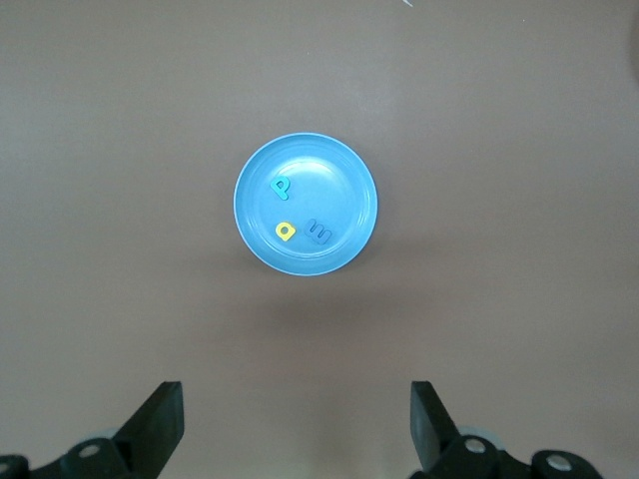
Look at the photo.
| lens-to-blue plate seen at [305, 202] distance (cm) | 54.9 |
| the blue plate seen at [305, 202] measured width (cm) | 19.6 |
